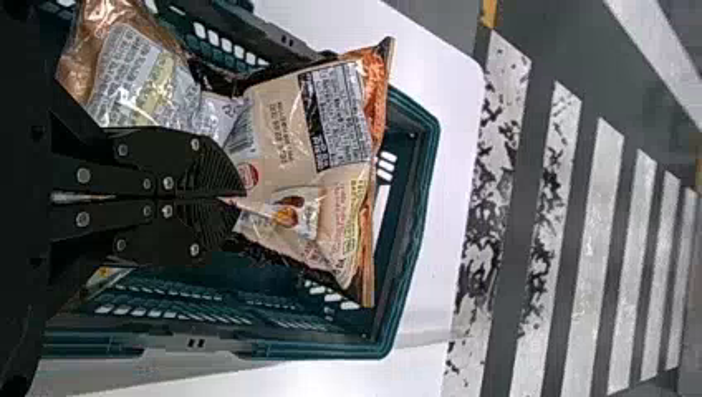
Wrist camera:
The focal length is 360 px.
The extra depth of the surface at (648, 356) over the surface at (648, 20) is 57 centimetres.
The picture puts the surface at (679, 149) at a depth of 406 centimetres.
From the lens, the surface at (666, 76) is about 364 centimetres away.
